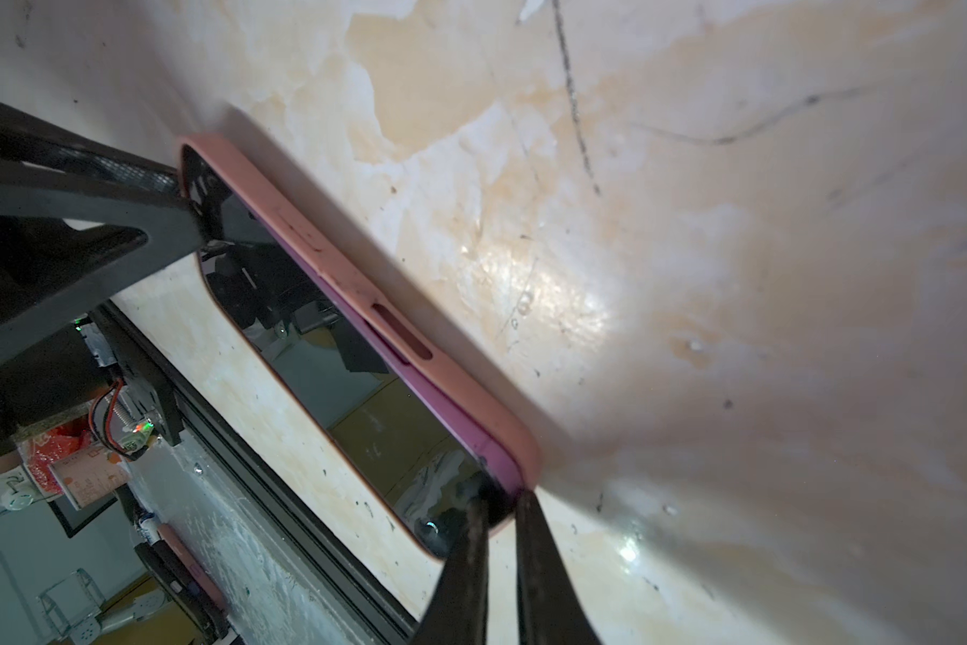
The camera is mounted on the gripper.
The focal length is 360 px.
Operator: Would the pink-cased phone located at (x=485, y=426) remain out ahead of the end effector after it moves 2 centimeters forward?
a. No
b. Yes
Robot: a
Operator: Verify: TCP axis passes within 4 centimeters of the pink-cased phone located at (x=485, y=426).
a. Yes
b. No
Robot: a
